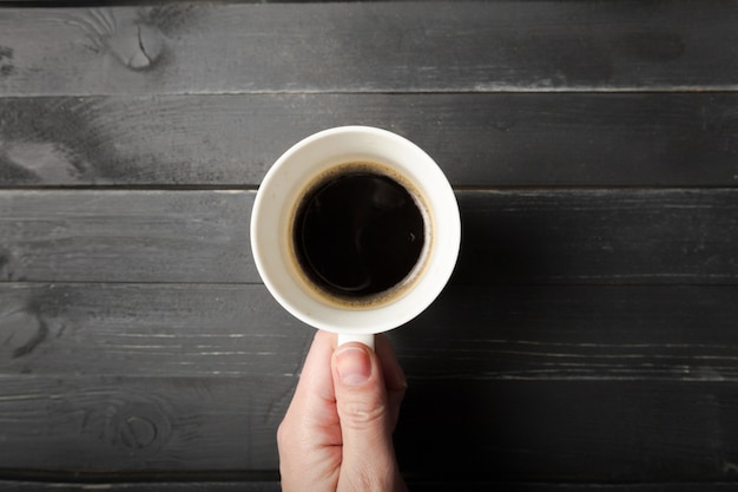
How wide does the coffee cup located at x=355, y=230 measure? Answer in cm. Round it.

9 centimetres

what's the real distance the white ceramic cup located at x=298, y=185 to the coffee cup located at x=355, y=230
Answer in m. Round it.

0.04 metres

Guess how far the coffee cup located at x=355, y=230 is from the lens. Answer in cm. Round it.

36 centimetres

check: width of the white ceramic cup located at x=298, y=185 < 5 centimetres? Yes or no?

no

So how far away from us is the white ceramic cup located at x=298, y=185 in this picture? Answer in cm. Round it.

34 centimetres

